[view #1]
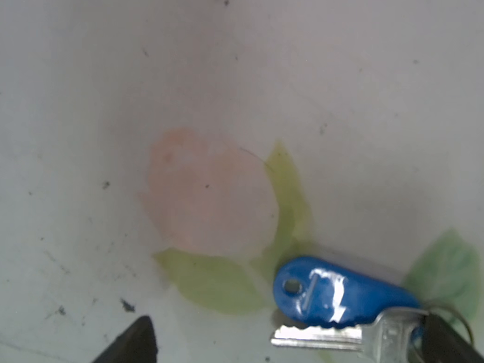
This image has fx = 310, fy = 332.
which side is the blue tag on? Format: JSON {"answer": "right"}
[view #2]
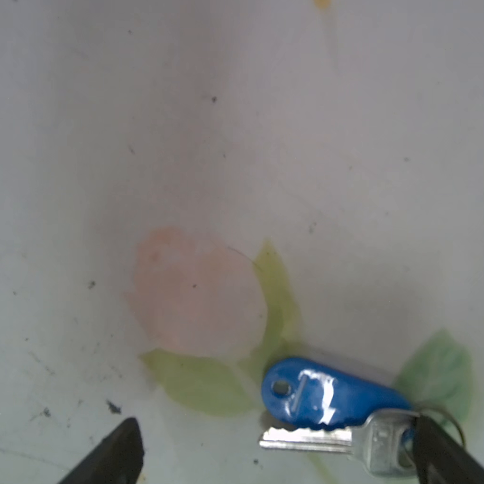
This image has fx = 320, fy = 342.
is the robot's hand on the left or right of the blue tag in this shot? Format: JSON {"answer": "left"}
